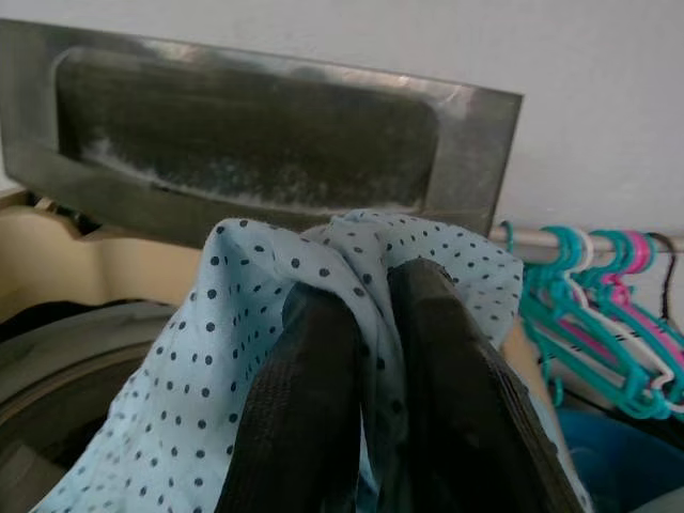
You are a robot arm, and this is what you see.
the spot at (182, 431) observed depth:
99 millimetres
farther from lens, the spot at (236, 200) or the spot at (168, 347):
the spot at (236, 200)
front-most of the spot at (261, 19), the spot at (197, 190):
the spot at (197, 190)
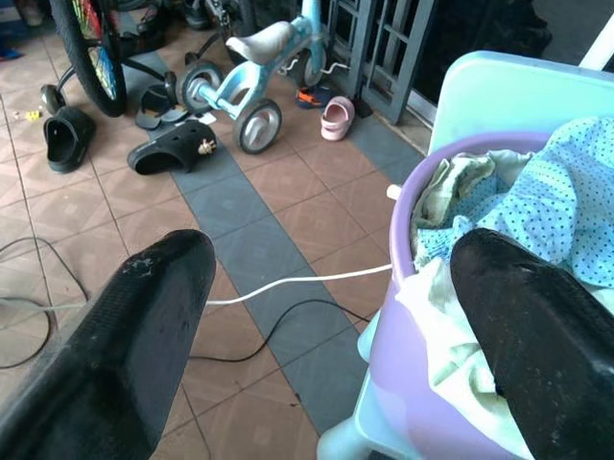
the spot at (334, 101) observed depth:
1269 millimetres
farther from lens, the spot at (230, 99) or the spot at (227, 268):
the spot at (230, 99)
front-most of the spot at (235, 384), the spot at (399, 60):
the spot at (235, 384)
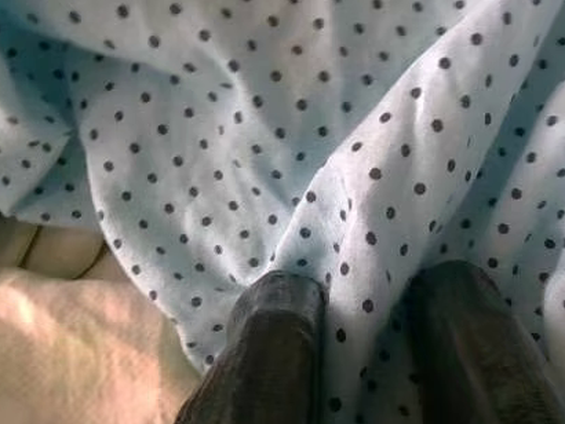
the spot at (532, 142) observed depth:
88 millimetres
